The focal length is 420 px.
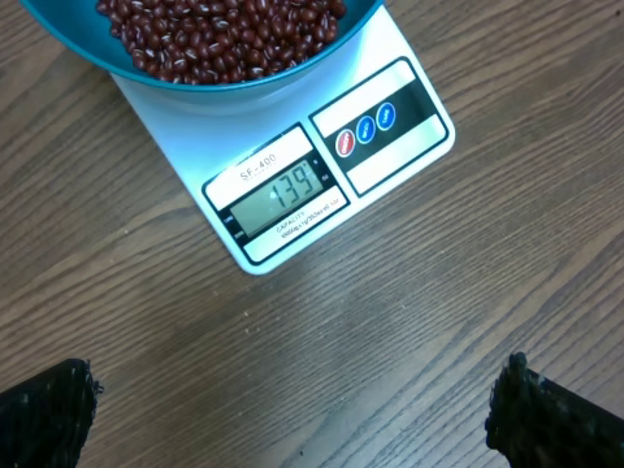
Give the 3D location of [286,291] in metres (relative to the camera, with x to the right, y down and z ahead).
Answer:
(-0.016, 0.036, 0.264)

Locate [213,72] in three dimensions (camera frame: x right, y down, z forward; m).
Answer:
(-0.047, -0.077, 0.199)

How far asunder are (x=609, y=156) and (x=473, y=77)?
106 millimetres

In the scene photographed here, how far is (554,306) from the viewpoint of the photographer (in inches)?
11.00

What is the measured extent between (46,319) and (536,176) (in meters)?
0.322

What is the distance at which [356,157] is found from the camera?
250 mm

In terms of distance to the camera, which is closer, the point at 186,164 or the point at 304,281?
the point at 186,164

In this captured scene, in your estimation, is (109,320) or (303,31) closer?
(303,31)

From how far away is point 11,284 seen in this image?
249mm

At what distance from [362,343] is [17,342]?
0.211 meters

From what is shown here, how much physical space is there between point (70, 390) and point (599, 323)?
1.025 feet

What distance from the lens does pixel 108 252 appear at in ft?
0.833

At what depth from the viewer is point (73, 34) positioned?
0.171 m

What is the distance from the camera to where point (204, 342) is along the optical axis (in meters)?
0.259

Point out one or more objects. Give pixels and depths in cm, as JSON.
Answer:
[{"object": "display", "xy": [287, 195], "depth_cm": 24.8}, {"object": "beans", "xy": [222, 33], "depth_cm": 19.9}, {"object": "bowl", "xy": [274, 78], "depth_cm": 16.4}, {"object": "scale", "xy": [403, 83], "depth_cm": 24.9}]

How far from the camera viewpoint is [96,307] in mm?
253

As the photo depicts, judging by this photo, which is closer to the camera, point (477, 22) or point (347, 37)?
point (347, 37)

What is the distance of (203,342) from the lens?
0.259 metres
